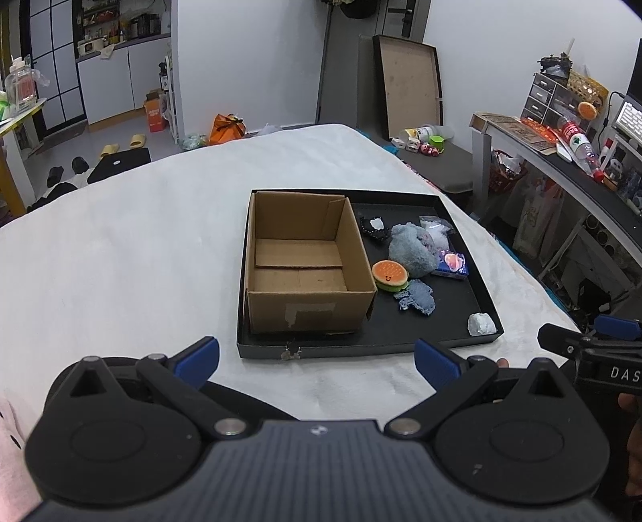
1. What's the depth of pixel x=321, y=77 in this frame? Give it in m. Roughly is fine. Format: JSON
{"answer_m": 1.64}
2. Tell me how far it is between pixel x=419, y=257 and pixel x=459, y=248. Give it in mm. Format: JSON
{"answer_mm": 146}
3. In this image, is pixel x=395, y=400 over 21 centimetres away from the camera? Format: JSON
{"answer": true}
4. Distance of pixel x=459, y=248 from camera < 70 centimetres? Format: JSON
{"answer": true}
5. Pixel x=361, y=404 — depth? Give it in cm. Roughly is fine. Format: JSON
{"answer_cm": 35}
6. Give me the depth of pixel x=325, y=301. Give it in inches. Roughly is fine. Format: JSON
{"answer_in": 13}
